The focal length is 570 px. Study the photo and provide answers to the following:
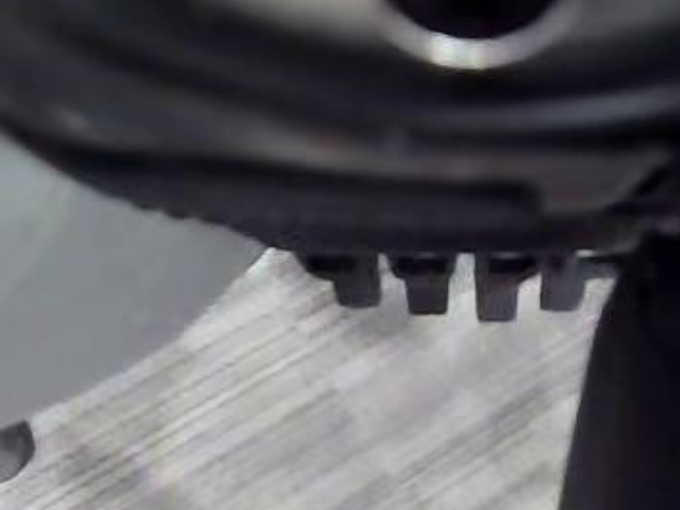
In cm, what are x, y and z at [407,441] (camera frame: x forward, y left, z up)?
(59.8, -7.1, -20.2)

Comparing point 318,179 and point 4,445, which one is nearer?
point 318,179

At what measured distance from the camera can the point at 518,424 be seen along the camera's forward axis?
60.1 centimetres

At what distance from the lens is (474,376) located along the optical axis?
595 mm

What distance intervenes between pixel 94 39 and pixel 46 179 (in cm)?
4.1

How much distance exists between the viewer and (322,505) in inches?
23.54

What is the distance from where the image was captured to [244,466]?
59.0 cm

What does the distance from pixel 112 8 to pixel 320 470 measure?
0.60 m

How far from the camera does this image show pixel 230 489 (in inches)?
23.25

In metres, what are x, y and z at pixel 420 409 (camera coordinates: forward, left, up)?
(0.596, -0.085, -0.166)

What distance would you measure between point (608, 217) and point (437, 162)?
0.75 inches

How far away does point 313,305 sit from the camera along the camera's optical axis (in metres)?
0.58

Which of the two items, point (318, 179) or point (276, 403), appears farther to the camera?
point (276, 403)

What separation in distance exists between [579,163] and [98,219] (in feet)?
0.25

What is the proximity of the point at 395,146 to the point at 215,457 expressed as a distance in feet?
1.93

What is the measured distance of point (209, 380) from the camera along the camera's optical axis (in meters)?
0.58

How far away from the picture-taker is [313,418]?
59.0 cm

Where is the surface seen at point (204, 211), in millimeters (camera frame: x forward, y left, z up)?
(70, 15, 4)

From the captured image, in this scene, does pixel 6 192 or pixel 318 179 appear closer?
pixel 318 179

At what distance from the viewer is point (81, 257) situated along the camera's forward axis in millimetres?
106

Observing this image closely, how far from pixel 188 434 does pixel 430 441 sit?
24.3 cm

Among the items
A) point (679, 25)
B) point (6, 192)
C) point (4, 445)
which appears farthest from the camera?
point (4, 445)

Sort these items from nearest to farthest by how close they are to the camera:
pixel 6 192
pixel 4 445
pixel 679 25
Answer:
pixel 679 25
pixel 6 192
pixel 4 445
